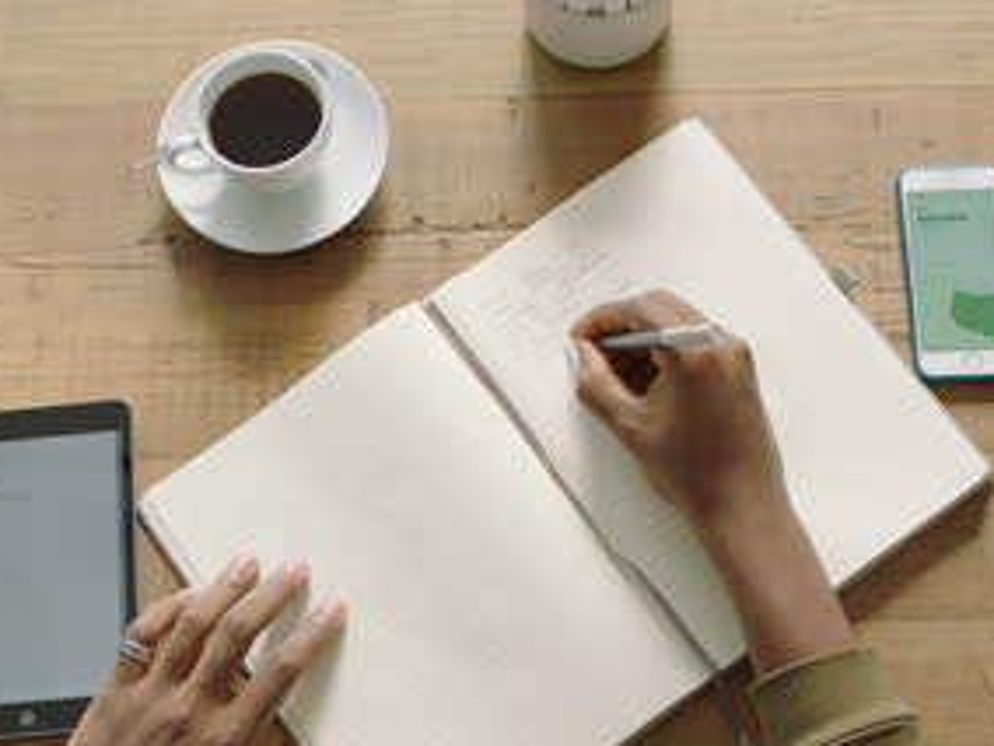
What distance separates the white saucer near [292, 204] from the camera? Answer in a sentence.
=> The distance between the lens and the white saucer near [292, 204] is 1239 mm.
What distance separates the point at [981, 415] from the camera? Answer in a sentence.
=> The distance between the lens and the point at [981, 415] is 1204 mm.
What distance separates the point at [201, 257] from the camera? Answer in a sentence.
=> The distance between the lens and the point at [201, 257] is 1258 mm.
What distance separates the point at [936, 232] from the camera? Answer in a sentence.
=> The distance between the lens and the point at [936, 232] is 1226 mm.
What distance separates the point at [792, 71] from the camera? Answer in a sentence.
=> The distance between the lens and the point at [792, 71] is 1258 mm.
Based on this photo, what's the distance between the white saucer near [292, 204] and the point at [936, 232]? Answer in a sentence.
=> The direct distance between the white saucer near [292, 204] and the point at [936, 232] works out to 391 mm.
